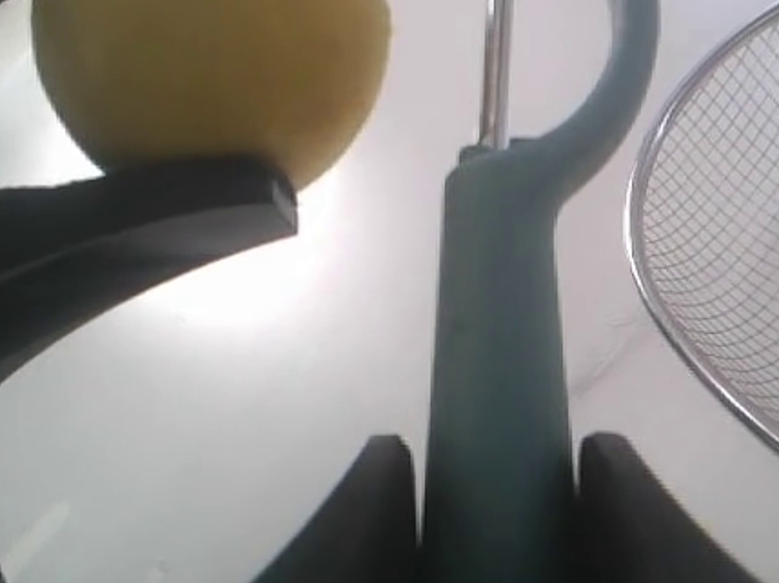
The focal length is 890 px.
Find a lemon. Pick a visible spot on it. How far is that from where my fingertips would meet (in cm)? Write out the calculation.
Where the fingertips would meet: at (494, 519), depth ≈ 12.0 cm
Lemon: at (213, 19), depth ≈ 12.8 cm
Ahead = object depth - fingertip depth = 12.8 - 12.0 = 0.8 cm
Right of the fingertips ≈ -4.0 cm
Down from the fingertips ≈ -6.9 cm
Straight-line distance = sqrt(ahead^2 + right^2 + down^2) = sqrt(0.8^2 + (-4.0)^2 + (-6.9)^2) = 8.0 cm
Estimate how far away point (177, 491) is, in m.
0.46
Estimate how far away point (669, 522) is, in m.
0.09
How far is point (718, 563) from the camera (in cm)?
8.4
